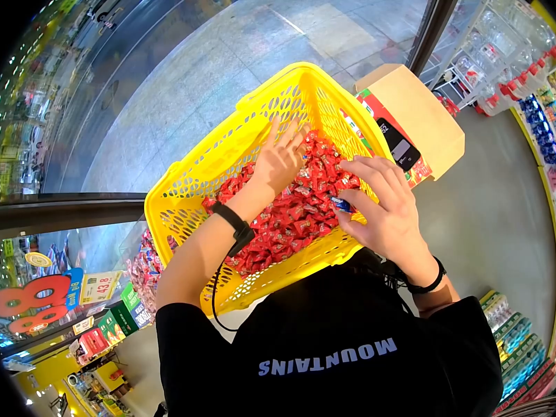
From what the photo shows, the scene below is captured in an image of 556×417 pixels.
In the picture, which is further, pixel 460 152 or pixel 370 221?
pixel 460 152

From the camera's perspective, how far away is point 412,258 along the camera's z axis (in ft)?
0.79

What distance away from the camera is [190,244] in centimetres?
31.5

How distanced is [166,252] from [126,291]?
2.913 feet

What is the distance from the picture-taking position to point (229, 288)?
490mm

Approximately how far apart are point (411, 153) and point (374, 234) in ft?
1.23

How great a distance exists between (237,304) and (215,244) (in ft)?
0.40

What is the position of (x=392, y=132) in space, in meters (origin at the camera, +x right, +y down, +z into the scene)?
(0.297, -0.205, 0.477)

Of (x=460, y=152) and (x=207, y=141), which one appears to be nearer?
(x=207, y=141)

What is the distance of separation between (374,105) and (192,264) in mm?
570

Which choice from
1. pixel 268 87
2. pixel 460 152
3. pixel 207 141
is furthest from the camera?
pixel 460 152

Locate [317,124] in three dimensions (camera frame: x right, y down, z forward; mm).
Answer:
(96, -213, 506)

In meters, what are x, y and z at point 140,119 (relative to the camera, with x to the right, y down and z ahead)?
(-1.783, -1.144, 2.145)

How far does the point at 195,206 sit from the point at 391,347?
1.768 ft

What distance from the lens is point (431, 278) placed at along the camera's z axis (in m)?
0.26

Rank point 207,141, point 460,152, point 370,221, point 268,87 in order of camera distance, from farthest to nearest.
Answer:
point 460,152
point 207,141
point 268,87
point 370,221

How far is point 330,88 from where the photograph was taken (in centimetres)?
29.1

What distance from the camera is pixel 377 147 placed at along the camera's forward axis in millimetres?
274

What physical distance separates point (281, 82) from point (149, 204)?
38.2cm

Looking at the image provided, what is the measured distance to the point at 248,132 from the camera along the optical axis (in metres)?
0.41

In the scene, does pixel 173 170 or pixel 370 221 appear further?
pixel 173 170

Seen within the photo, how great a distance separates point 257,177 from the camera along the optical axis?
38.6 centimetres

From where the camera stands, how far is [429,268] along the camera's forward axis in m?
0.26
